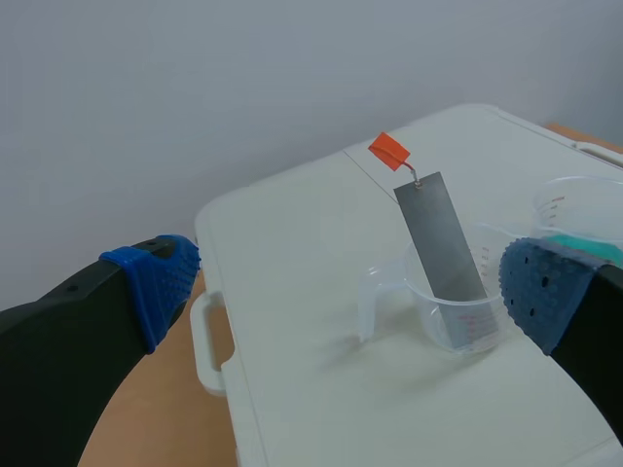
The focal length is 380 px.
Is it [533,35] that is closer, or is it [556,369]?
[556,369]

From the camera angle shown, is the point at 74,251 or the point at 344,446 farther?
the point at 74,251

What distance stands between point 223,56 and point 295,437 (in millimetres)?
604

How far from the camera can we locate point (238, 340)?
40.0 cm

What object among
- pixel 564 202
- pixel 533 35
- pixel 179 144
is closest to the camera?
pixel 564 202

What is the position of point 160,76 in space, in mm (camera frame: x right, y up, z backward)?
(-258, 276, -635)

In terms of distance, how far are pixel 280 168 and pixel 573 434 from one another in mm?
662

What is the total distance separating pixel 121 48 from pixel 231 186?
11.90 inches

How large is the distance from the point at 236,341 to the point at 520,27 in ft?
2.879

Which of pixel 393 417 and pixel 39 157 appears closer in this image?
pixel 393 417

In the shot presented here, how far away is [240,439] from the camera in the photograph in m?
0.318

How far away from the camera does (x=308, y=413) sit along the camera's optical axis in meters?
0.325

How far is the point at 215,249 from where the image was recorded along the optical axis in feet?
1.740

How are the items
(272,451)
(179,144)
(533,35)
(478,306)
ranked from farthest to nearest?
(533,35) > (179,144) > (272,451) > (478,306)

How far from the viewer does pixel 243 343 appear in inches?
15.59

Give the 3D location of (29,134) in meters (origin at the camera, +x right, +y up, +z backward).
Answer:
(-0.462, 0.173, -0.613)

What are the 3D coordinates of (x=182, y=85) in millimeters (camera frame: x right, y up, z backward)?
(-227, 269, -654)

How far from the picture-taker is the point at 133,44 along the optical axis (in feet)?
1.961

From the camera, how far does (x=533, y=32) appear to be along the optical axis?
2.735ft

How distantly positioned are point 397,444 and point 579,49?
3.402ft

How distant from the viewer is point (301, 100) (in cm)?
74.2

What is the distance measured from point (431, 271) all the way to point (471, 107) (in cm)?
47.3

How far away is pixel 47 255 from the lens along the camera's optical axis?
729mm
